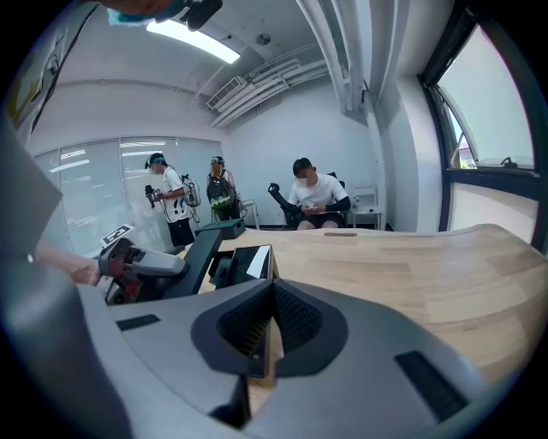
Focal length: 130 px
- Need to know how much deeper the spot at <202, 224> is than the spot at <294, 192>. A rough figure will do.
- Approx. 1.2 metres
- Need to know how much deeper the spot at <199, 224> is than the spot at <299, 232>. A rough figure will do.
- Approx. 2.0 metres
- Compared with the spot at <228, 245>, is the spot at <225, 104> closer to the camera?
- No
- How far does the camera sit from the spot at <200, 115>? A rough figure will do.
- Approx. 2.3 metres
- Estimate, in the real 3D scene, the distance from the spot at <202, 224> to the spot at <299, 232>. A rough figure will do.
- Approx. 2.7 metres
